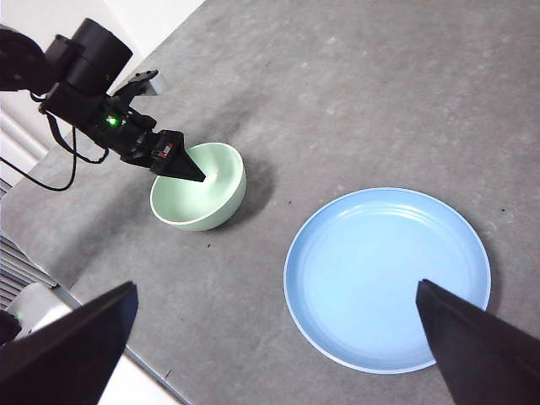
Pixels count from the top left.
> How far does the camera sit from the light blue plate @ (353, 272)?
0.409 meters.
